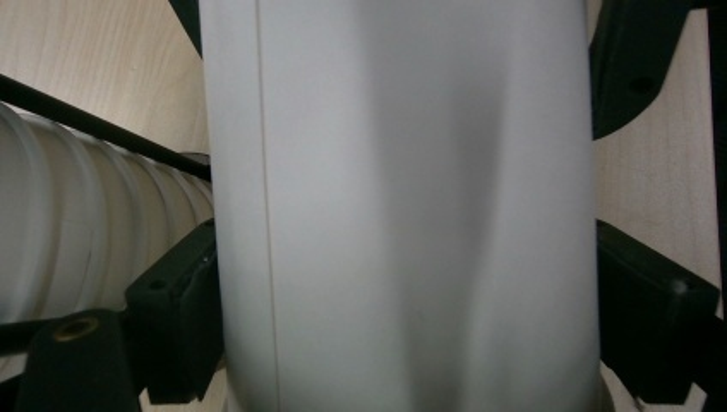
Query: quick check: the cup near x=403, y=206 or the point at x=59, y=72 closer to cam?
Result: the cup near x=403, y=206
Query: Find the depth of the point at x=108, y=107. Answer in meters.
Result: 0.212 m
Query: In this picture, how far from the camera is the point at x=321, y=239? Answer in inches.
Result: 2.0 in
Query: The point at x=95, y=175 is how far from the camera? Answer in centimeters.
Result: 10.6 cm
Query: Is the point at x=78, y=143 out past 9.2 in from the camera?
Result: no
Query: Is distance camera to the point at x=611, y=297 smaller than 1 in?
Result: no
